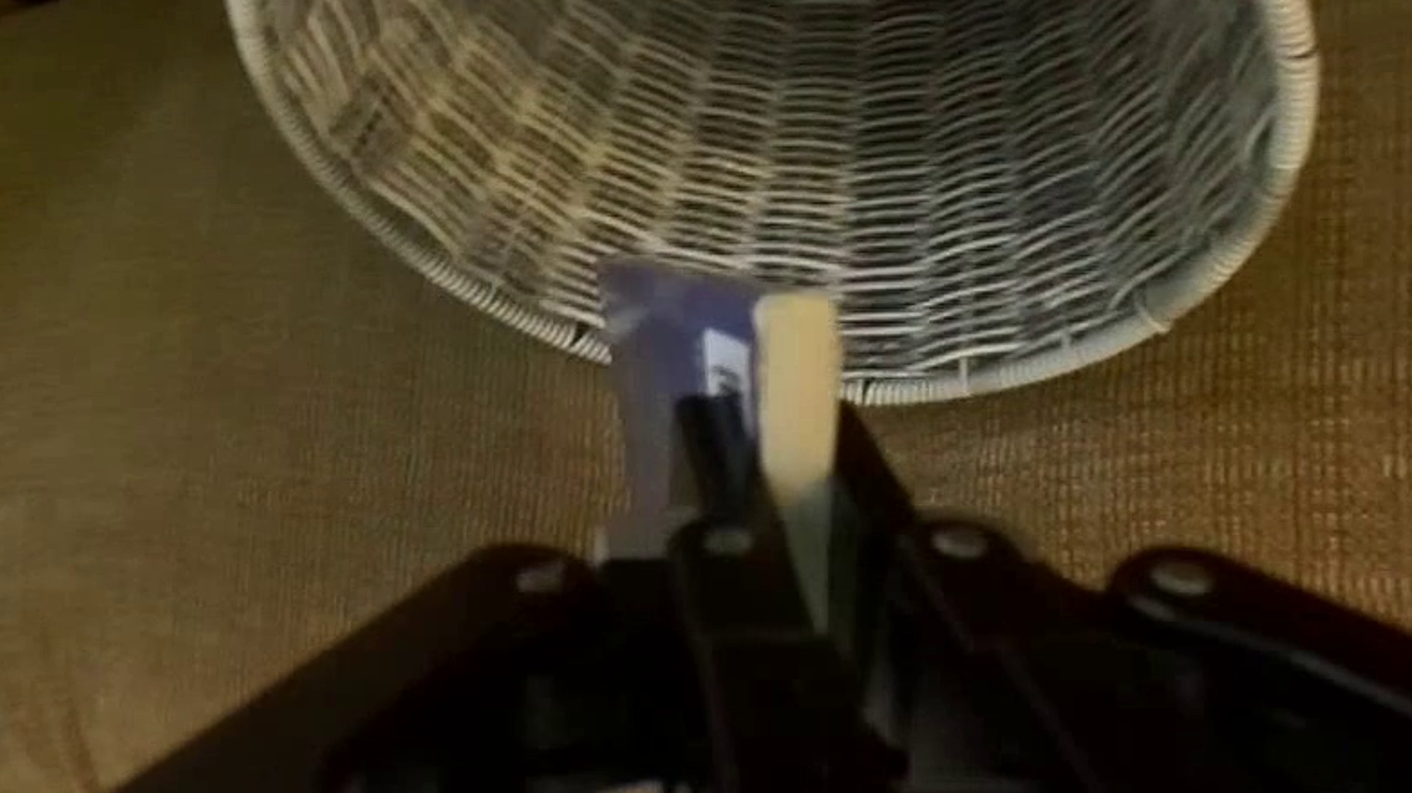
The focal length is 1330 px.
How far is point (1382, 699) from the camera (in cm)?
10.3
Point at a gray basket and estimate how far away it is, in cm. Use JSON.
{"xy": [908, 82], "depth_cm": 49.2}
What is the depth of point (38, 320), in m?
0.644
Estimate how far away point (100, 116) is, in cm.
69.7
